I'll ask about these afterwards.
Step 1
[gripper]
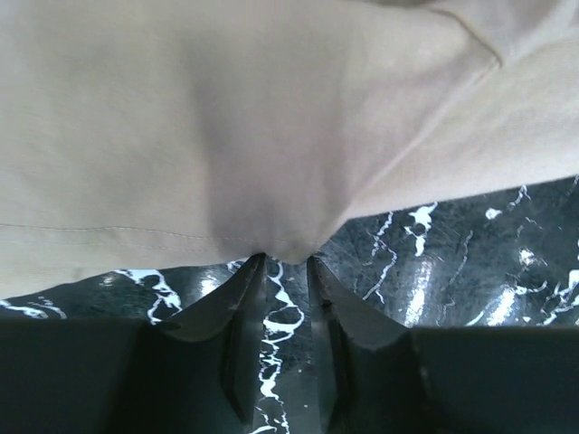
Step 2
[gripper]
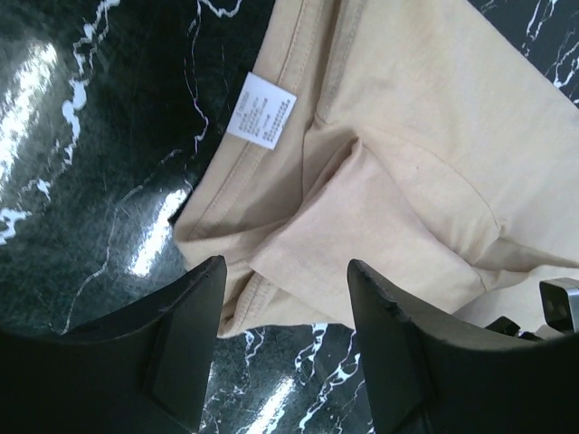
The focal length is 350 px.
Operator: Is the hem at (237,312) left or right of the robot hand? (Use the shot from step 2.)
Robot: left
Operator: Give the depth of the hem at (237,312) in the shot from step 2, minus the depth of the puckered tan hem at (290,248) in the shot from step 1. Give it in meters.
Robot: 0.074
